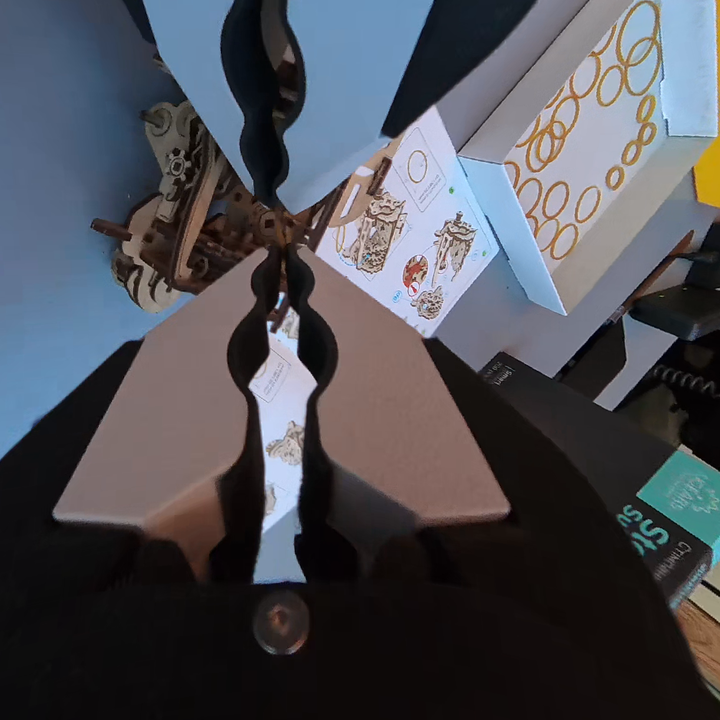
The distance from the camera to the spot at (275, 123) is 12.6 centimeters.
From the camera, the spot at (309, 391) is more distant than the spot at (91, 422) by 21.9 centimeters.
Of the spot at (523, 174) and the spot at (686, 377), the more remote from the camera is the spot at (686, 377).
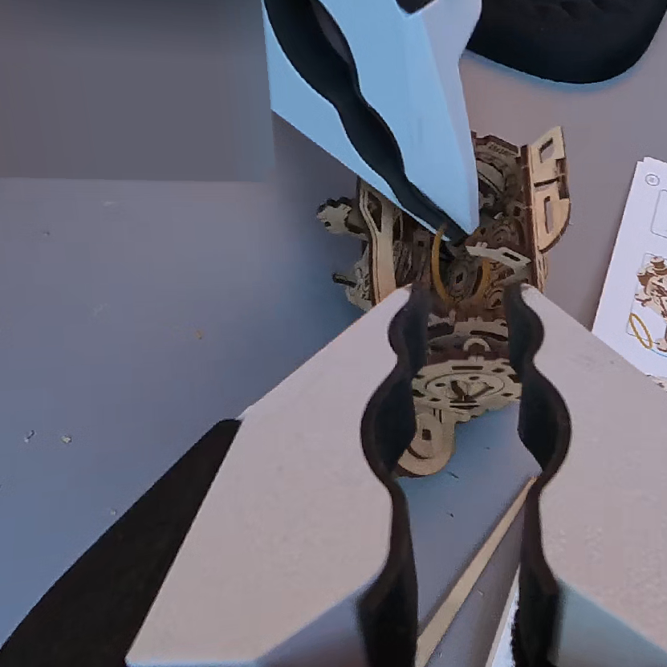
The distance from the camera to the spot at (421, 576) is 22.0 centimeters.
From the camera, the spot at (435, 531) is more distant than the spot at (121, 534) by 14.1 centimeters.
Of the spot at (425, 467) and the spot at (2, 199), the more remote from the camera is the spot at (2, 199).
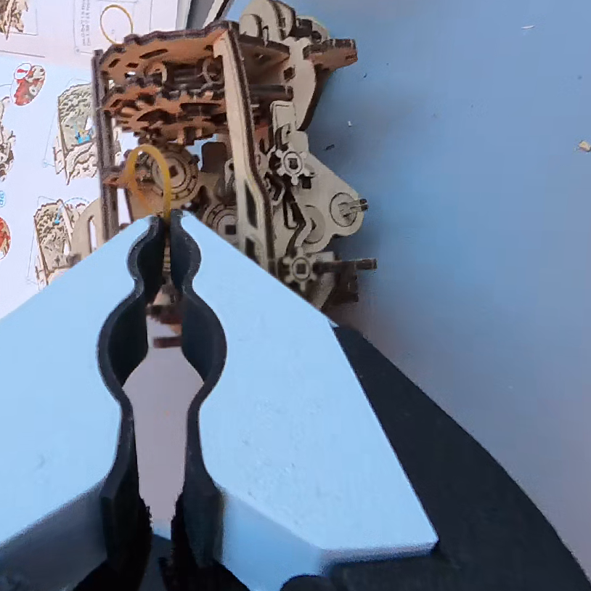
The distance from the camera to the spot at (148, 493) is 23.8 centimeters.
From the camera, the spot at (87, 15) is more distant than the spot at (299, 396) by 14.9 centimeters.
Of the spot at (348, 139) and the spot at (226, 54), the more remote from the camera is the spot at (348, 139).
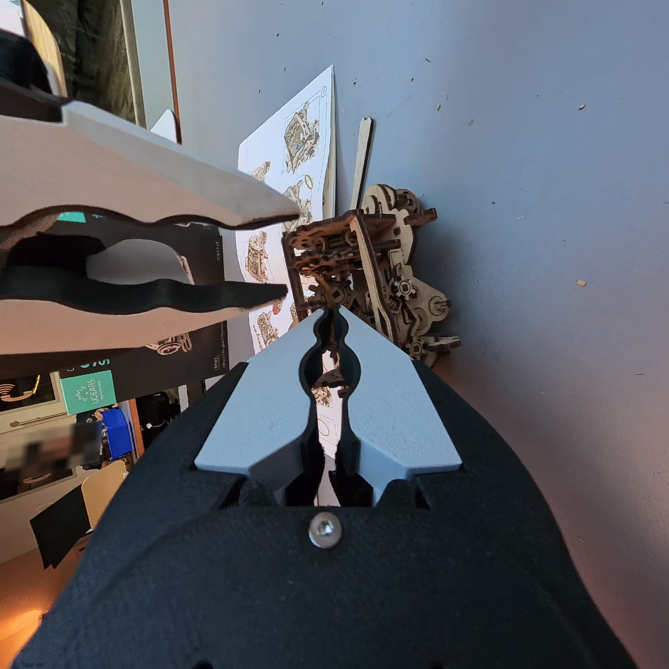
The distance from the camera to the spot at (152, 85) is 45.4 centimeters.
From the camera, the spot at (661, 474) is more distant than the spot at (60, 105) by 4.6 centimeters.
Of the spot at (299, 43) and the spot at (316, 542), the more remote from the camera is the spot at (299, 43).
